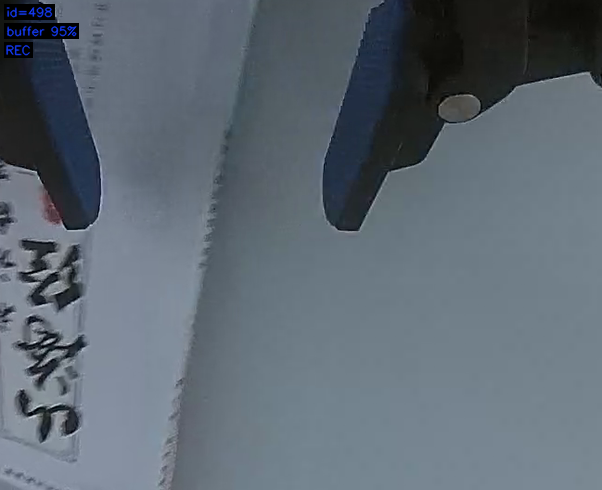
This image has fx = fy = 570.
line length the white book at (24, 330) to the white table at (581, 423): 6.6 inches
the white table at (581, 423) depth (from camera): 6.0 inches
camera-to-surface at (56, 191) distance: 3.9 inches
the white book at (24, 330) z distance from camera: 5.8 inches
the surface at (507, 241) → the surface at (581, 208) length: 0.9 inches
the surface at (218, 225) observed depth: 5.8 inches
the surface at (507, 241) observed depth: 5.5 inches
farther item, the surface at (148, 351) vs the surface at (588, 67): The surface at (148, 351)
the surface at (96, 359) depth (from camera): 5.8 inches
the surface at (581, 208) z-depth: 5.3 inches
